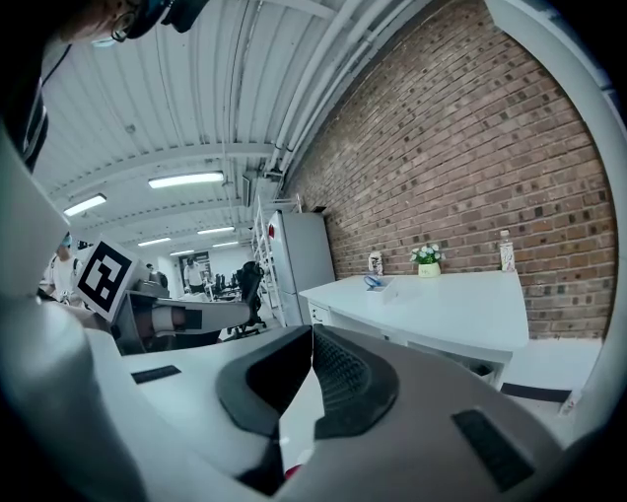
<question>Say the depth of the surface at [270, 326]. Answer in m. Number only.</question>
<answer>2.22</answer>
<question>What is the distance between the camera and the surface at [266, 185] in m? Number only.</question>
<answer>2.65</answer>
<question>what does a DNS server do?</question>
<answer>It translates domain names into IP addresses.</answer>
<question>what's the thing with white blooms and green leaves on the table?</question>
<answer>It's a small potted plant with white flowers.</answer>
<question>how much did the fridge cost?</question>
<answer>Can't tell from a photo.</answer>
<question>Which is farther out, the spot at [374, 282] or the surface at [383, 304]?</question>
<answer>spot at [374, 282]</answer>
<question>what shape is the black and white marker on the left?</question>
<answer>The marker is square, and it's tilted.</answer>
<question>Tell me the distance between the surface at [383, 304] and the spot at [374, 282]. Answer in m. Number only.</question>
<answer>0.11</answer>
